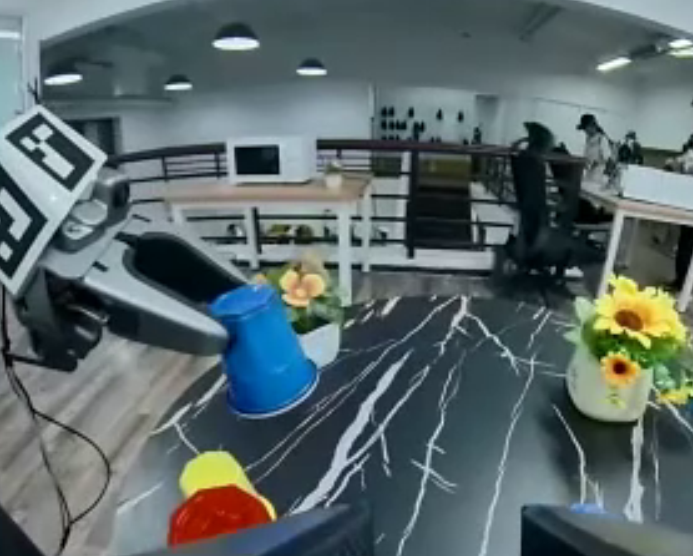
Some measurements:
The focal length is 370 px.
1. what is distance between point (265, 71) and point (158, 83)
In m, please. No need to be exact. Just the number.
1.6
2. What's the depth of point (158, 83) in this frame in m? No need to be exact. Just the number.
5.3
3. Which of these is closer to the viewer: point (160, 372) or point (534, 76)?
point (160, 372)
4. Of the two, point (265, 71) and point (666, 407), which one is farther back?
point (265, 71)
